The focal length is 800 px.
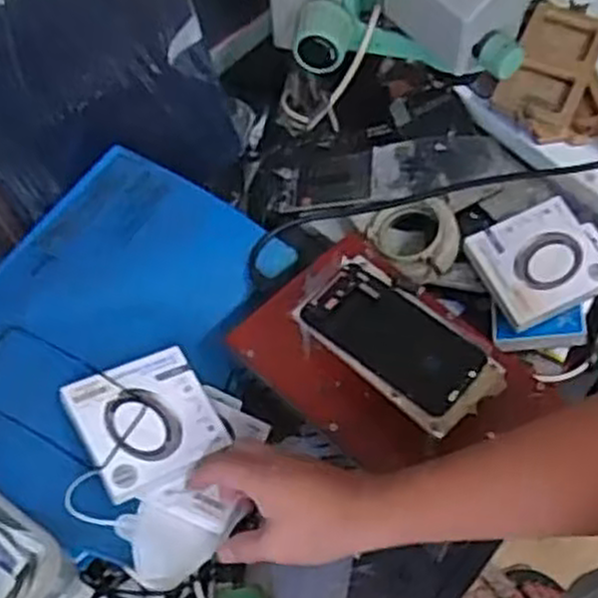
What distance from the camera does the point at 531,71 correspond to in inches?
31.88

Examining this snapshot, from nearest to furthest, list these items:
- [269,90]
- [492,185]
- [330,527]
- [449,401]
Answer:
1. [330,527]
2. [449,401]
3. [492,185]
4. [269,90]

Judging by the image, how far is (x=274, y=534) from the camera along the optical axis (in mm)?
562

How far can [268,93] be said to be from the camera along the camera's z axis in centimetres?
97.4

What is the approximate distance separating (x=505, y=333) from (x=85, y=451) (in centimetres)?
38.7

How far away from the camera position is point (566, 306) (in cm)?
72.4

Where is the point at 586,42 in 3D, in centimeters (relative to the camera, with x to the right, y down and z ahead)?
(29.3, -26.1, 81.7)

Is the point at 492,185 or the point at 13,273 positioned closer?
the point at 13,273

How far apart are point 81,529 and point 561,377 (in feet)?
1.466

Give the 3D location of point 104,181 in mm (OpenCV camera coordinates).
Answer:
(-154, -92, 654)

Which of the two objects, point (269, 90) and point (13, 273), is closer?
point (13, 273)

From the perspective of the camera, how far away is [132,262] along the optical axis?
28.02 inches

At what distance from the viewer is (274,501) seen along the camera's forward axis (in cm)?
57.0

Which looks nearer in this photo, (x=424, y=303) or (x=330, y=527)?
(x=330, y=527)

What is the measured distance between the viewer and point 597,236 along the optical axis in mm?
766

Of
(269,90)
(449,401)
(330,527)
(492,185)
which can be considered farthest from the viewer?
(269,90)

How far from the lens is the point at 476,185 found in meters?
0.778

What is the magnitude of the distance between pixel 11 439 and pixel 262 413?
0.686 feet

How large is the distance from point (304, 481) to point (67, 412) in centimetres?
21.8

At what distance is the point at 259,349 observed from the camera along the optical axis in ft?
2.284

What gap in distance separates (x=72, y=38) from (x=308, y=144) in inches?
12.31

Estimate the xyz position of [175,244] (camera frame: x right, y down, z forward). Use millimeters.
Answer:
(-109, -48, 726)

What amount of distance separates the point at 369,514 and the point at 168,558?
19.6 centimetres
